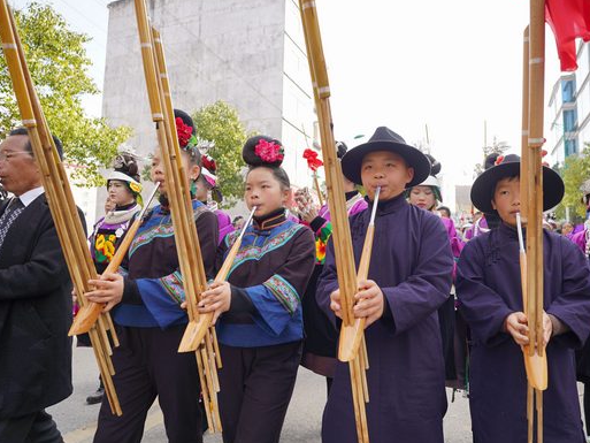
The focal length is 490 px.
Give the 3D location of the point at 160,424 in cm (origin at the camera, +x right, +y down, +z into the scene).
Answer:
(-114, 175, 432)

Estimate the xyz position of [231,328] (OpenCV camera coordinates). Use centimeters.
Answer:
(-30, 53, 242)

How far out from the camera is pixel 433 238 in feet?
7.20

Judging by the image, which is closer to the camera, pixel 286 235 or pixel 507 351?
pixel 507 351

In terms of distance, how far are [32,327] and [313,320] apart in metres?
1.75

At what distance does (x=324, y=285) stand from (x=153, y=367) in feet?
3.41

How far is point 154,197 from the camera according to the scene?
2700mm

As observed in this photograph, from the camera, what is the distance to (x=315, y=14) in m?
1.52

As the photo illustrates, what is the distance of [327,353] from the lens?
11.7 ft

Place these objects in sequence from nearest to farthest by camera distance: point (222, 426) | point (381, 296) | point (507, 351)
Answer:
point (381, 296)
point (507, 351)
point (222, 426)

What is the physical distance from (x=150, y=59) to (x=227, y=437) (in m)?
1.82

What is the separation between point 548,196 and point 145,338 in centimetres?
222

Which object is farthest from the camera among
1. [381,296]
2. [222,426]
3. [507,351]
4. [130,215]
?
[130,215]

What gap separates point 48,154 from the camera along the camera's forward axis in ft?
5.94

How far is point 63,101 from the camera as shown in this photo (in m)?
11.5

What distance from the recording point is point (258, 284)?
245cm

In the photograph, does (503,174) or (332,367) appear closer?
(503,174)

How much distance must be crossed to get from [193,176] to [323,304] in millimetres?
1244

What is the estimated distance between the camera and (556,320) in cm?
197

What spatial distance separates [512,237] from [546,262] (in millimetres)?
194

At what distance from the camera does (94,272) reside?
83.5 inches

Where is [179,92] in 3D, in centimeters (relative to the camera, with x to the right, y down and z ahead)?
(-680, -774, 3025)

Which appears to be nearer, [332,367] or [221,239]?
[221,239]
